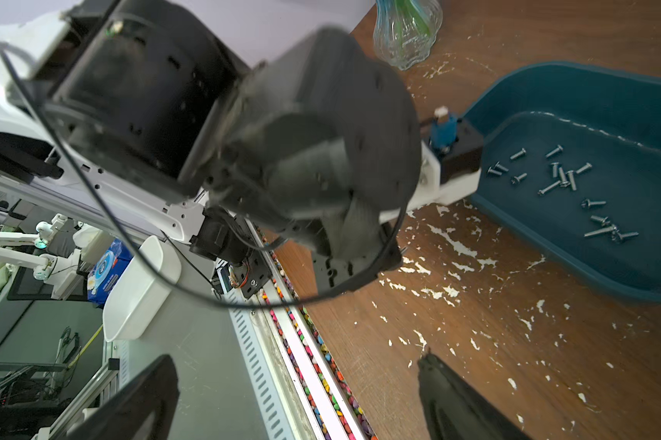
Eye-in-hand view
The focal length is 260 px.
Question: what sideways move puts the gripper in line with the small grey screw at column 589, row 234? Answer in a sentence.
Answer: The TCP must translate sideways to align with the small grey screw at column 589, row 234, by 11.6 inches right.

Question: What forward advance puts the fingertips level with the small grey screw at column 589, row 234? Answer in a sentence.
Answer: In the gripper's forward direction, the gap from the tips to the small grey screw at column 589, row 234 measures 6.6 inches.

